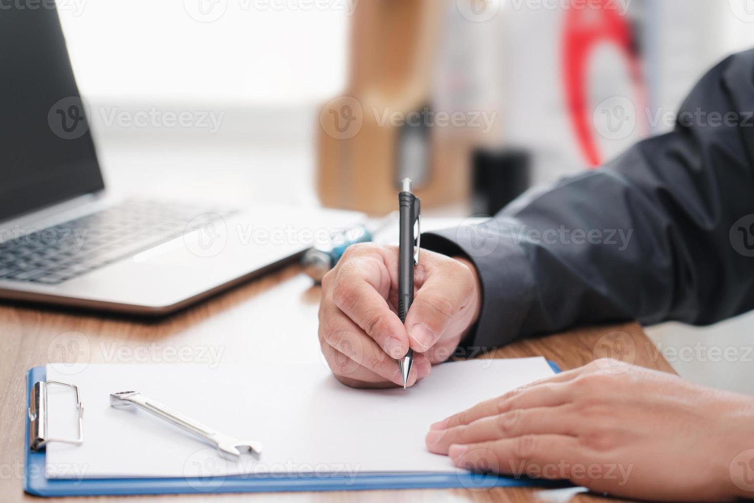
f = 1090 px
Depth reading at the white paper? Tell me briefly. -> Looks like 0.668 m.
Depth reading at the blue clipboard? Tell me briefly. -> Looks like 0.598 m.
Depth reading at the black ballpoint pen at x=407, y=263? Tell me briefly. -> Looks like 0.754 m.
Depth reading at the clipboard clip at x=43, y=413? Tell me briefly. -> Looks like 0.649 m.
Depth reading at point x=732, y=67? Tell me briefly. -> Looks like 1.005 m.
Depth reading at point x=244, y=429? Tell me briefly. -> Looks like 0.653 m.
